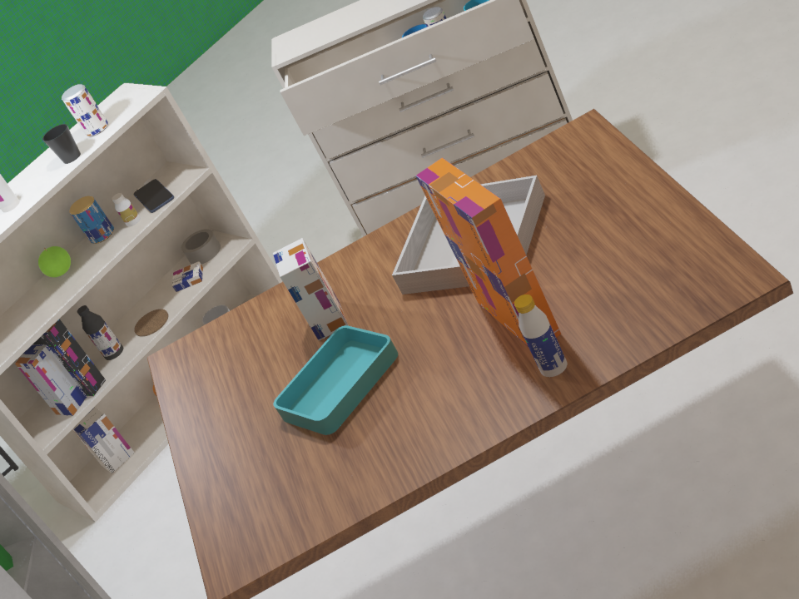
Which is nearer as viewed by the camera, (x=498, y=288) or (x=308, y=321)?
(x=498, y=288)

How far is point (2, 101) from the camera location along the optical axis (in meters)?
4.884

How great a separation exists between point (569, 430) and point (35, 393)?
1451 millimetres

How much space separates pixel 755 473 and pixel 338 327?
36.91 inches

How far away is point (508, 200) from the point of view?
2492 mm

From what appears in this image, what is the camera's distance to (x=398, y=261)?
240.7 cm

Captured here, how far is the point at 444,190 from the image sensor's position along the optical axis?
2.055 m

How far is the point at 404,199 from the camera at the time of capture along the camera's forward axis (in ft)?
11.428

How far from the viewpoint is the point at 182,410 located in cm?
241.6

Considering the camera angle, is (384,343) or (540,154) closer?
(384,343)

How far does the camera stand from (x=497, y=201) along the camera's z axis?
197.4cm

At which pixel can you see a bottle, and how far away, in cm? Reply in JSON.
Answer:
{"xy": [539, 337], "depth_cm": 202.4}

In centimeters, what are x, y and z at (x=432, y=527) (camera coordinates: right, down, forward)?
(7.5, 51.6, 289.9)

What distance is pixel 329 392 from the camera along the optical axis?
227.4 cm

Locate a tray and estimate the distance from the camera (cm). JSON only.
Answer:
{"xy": [335, 379], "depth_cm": 229.3}

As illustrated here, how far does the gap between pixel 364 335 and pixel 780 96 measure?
1.822 m

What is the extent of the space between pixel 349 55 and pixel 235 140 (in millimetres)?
1561

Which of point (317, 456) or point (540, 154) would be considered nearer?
point (317, 456)

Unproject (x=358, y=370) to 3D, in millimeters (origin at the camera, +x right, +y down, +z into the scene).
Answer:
(-74, 127, 2287)
